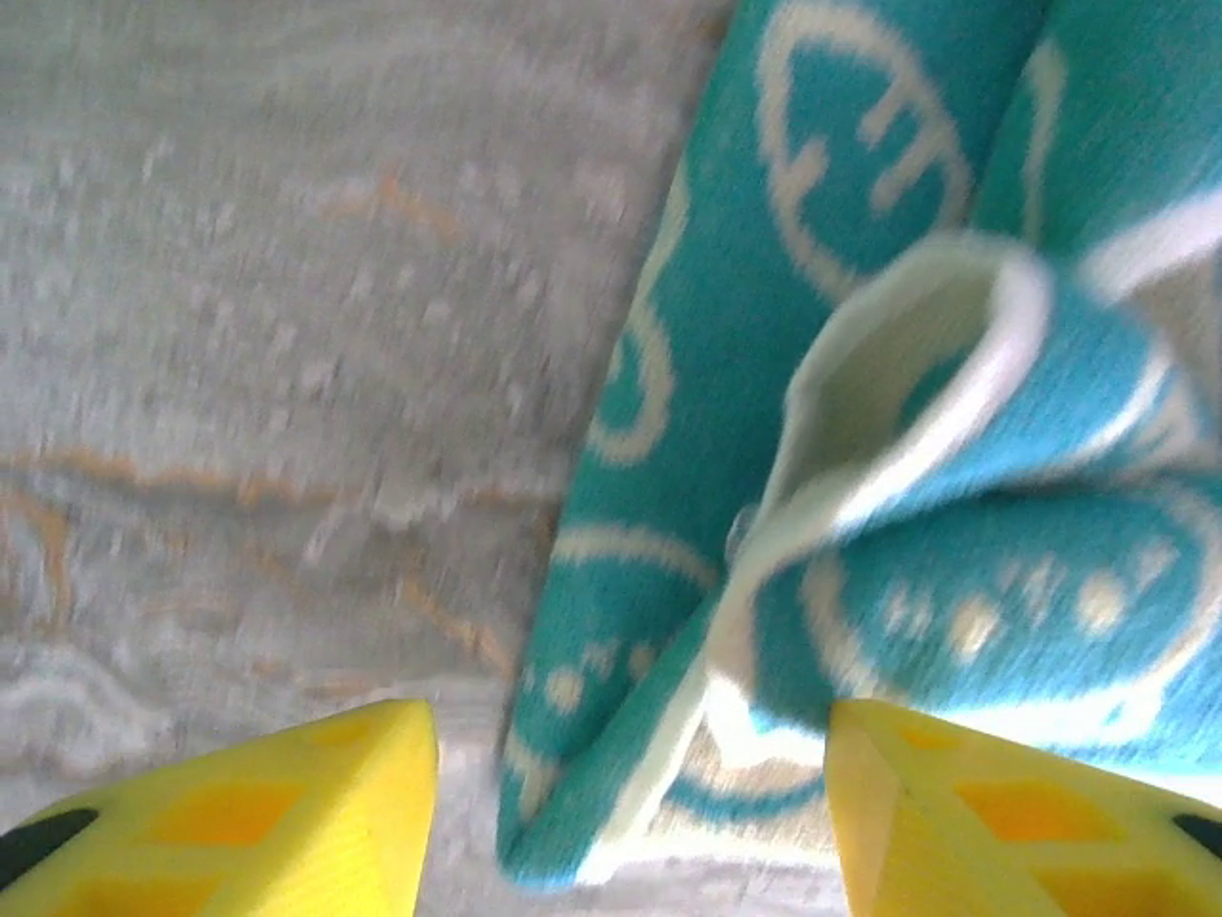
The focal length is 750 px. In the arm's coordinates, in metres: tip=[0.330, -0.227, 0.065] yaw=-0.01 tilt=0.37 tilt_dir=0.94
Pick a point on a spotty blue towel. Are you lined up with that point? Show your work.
Spotty blue towel: pixel (902, 457)
Where the gripper would land: (585, 639)
Gap right in the image ≈ 0.028 m
Gap up in the image ≈ 0.036 m
Image right, in the arm's axes = (cos(yaw), sin(yaw)) = (cos(-0.01), sin(-0.01)) = (1.000, -0.010)
Image up, in the arm's axes = (-sin(yaw), cos(yaw)) = (0.010, 1.000)
Move = gap right * image right + gap up * image up = 0.028 * (1.000, -0.010) + 0.036 * (0.010, 1.000) = (0.028, 0.036) m
New position = tip + move = (0.330, -0.227) + (0.028, 0.036) = (0.358, -0.191) m
Distance to move = sqrt(0.028^2 + 0.036^2) = 0.046 m
Lined up (within 0.02 m)? 0.046 >= 0.02, so no
